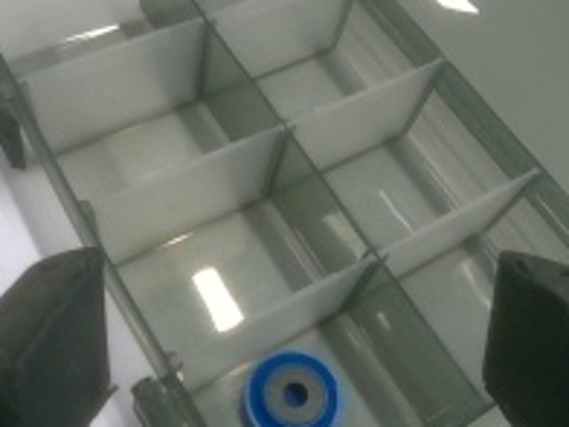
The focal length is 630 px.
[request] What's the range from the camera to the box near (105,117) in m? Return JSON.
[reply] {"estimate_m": 0.215}
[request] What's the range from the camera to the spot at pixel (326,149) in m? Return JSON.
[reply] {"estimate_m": 0.217}
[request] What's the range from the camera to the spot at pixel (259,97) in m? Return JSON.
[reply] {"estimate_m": 0.196}
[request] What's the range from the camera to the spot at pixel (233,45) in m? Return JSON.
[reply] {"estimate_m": 0.225}
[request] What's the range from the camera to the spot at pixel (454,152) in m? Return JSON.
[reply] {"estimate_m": 0.248}
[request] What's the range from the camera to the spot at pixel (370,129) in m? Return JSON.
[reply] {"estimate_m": 0.225}
